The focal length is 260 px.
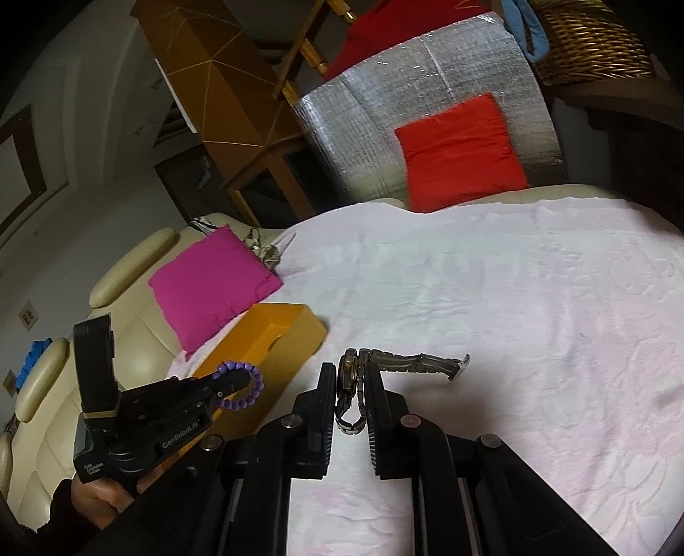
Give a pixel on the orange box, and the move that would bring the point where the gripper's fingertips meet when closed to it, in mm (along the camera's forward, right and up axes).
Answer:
(291, 327), offset (243, -79, -1)

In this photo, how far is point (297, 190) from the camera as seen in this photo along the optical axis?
3.521ft

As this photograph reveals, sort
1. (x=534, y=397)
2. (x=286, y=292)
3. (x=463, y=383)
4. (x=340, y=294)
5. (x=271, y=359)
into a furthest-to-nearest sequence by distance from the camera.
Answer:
(x=286, y=292), (x=340, y=294), (x=271, y=359), (x=463, y=383), (x=534, y=397)

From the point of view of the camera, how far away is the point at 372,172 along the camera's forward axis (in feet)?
3.485

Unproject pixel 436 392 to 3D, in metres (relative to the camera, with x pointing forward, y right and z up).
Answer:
(0.241, 0.090, -0.091)

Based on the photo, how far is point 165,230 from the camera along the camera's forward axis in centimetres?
96.2

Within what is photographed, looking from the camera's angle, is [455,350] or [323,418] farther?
[455,350]

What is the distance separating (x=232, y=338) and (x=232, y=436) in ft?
0.784

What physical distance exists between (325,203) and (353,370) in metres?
1.170

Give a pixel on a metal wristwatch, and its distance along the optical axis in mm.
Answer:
(349,372), 123 mm

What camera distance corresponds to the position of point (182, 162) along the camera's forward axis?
12.315ft

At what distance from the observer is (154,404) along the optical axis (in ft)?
0.566

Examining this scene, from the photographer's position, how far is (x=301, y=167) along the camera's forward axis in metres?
1.085

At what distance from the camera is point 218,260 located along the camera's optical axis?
0.788 metres

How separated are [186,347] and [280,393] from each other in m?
0.534

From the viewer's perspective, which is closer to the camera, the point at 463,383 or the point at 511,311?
the point at 463,383

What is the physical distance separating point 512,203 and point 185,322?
37.78 inches

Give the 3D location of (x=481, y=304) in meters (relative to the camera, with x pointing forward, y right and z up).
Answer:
(0.299, 0.170, -0.004)

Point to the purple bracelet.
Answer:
(252, 387)

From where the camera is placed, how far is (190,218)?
158.45 inches
